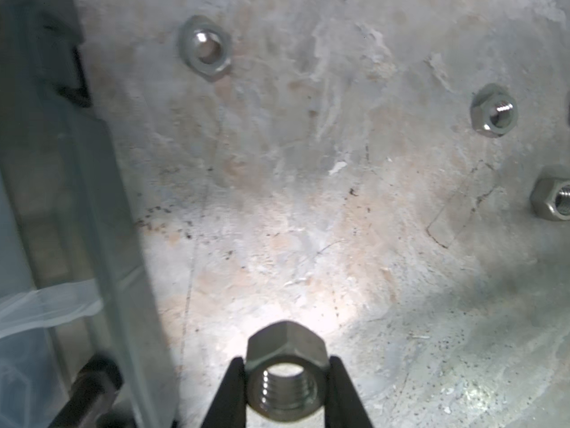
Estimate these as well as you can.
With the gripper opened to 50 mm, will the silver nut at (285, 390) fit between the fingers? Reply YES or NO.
YES
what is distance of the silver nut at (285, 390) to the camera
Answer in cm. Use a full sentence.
The distance between the lens and the silver nut at (285, 390) is 9.1 cm.
